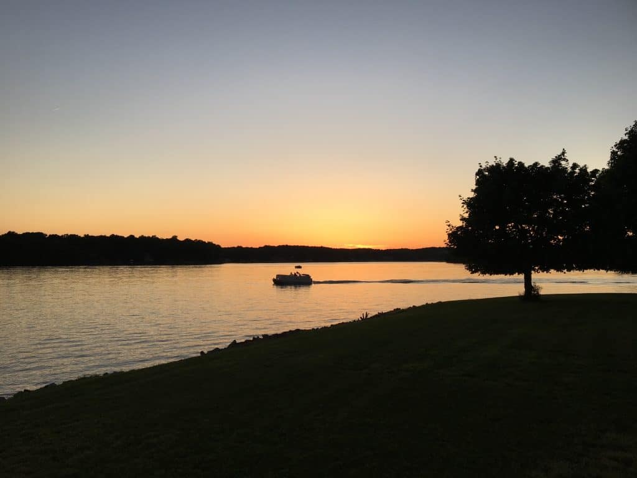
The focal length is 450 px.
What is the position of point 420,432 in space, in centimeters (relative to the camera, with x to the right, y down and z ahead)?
(239, 454, 1052)

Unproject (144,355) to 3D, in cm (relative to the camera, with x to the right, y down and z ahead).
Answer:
(-1357, 905, 3491)

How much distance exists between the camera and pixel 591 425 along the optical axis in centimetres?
1061

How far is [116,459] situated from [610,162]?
156ft

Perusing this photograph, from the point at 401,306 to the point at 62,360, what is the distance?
50744 millimetres

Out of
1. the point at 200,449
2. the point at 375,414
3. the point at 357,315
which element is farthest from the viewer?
the point at 357,315

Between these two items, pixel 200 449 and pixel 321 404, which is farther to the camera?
pixel 321 404

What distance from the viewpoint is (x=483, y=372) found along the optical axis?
15.8m

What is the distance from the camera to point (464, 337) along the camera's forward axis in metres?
23.1

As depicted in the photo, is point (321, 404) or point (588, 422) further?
point (321, 404)

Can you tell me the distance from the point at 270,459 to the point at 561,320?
79.3 feet

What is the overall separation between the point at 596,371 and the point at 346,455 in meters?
10.7

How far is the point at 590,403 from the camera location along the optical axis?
12203 millimetres

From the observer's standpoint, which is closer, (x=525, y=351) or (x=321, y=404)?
(x=321, y=404)

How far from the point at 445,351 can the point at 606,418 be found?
28.8 feet

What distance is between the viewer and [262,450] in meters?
9.74

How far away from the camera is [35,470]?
30.8 ft

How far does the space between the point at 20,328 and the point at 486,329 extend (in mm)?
46814

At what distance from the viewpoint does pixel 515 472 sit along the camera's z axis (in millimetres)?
8477

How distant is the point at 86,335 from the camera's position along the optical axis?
4456 centimetres

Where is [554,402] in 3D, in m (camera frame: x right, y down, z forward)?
(6.51, 4.51, 12.34)

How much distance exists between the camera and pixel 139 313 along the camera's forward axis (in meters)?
61.2

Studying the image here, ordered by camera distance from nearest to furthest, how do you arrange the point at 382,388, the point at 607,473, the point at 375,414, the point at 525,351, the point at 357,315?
the point at 607,473, the point at 375,414, the point at 382,388, the point at 525,351, the point at 357,315
